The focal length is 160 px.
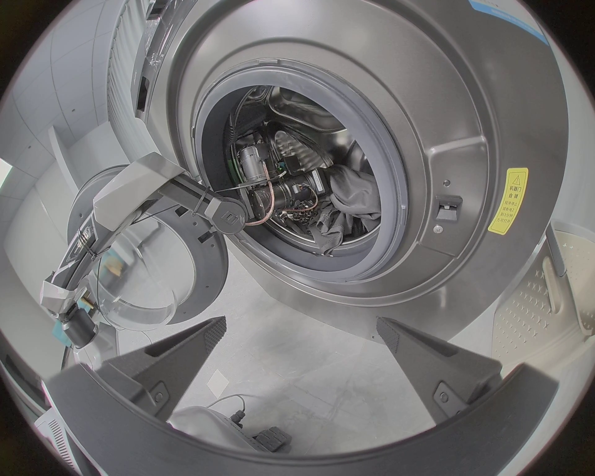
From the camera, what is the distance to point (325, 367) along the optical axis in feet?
1.32

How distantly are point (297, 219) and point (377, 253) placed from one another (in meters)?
0.25

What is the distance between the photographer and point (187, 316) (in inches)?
15.76

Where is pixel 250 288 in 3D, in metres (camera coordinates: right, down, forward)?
(-0.235, 0.252, 0.765)

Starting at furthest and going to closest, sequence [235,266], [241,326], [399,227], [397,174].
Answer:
[235,266], [241,326], [399,227], [397,174]

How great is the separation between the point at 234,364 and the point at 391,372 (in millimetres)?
538

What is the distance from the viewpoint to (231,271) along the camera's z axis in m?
0.92

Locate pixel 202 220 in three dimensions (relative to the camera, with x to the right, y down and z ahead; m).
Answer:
(-0.202, -0.037, 0.312)

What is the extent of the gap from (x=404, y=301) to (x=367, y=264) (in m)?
0.08

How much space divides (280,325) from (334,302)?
34.3cm

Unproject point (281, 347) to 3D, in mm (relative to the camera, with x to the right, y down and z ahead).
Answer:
(-57, 383, 496)

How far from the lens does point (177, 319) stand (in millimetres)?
385

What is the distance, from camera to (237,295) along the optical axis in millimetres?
760

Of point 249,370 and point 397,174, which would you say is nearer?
point 397,174

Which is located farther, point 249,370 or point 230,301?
point 230,301

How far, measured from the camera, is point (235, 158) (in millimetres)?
290

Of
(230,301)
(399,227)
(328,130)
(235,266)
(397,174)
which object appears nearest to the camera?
(397,174)

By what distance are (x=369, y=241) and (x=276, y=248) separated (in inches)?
7.61

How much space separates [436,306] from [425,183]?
0.570 ft

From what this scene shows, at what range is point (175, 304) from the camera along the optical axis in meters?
0.36

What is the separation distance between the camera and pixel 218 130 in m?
0.20

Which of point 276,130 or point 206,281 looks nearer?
point 206,281

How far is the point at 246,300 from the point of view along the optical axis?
714 mm
